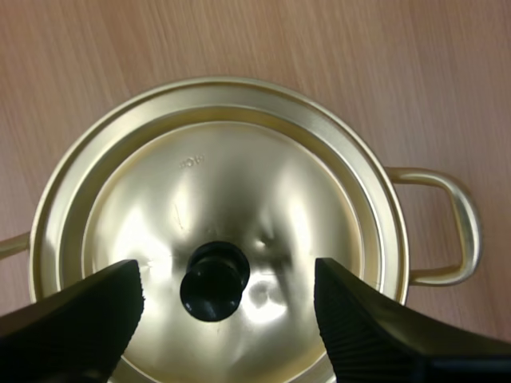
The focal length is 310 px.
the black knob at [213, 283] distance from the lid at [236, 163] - 0.058 m
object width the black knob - 0.022 m
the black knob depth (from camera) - 0.115 m
